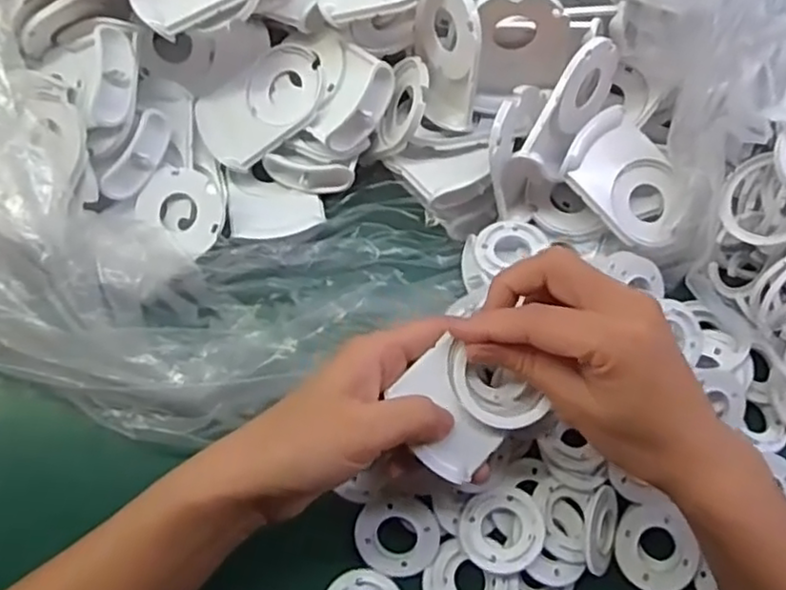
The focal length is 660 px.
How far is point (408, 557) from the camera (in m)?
0.351
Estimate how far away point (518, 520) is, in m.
0.343
